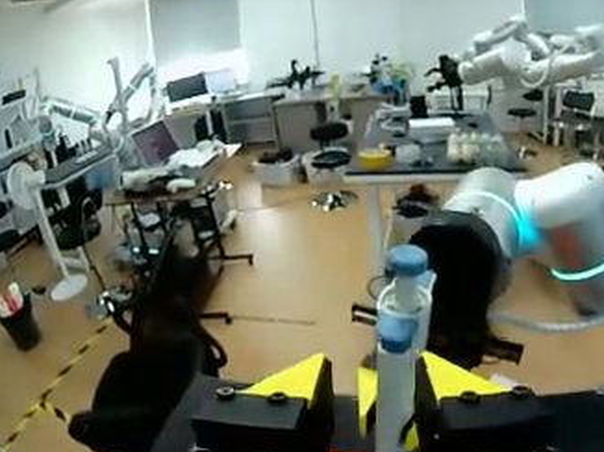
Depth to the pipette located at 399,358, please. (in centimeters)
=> It's 18 centimetres away.
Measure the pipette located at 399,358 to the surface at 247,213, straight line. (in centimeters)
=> Just about 312 centimetres.
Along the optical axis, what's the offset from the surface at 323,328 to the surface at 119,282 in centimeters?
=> 69 centimetres farther.
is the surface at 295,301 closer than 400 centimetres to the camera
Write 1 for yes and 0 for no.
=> 1
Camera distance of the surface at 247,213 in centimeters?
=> About 325 centimetres.
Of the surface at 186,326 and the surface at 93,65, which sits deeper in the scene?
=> The farther one is the surface at 93,65.
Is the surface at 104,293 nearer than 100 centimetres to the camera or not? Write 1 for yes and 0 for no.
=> 0
